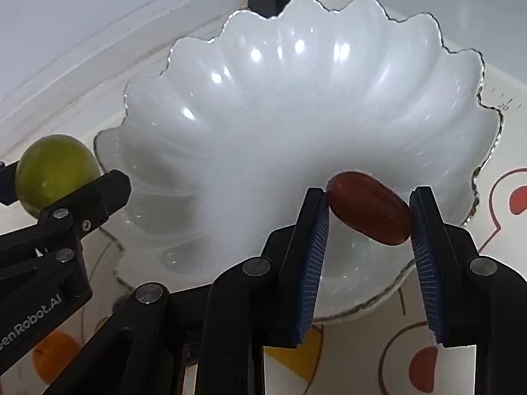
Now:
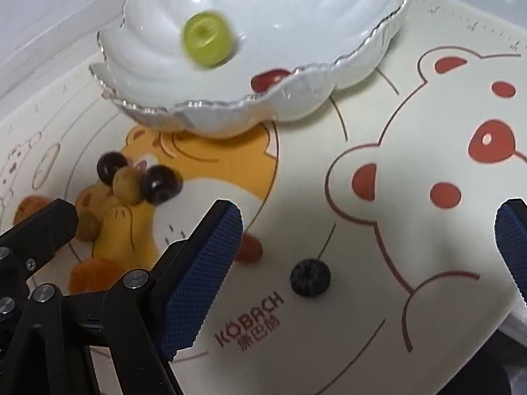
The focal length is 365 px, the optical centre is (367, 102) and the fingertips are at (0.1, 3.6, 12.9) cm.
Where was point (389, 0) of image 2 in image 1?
[466, 116]
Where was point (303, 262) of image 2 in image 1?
out of view
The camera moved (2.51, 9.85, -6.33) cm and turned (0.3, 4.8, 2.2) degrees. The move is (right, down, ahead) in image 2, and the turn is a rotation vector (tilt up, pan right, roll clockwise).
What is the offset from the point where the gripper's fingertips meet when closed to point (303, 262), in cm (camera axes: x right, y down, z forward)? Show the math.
Same point in image 1: out of view, so can't triangulate
Depth ≈ 17.4 cm
Right of the camera ≈ -3.3 cm
Down from the camera ≈ 8.3 cm
From the fingertips = (right, down, depth) - fingertips = (-3.3, 8.3, 17.4) - (0.1, 3.6, 12.9) = (-3.4, 4.7, 4.5) cm
Between the fingers? no
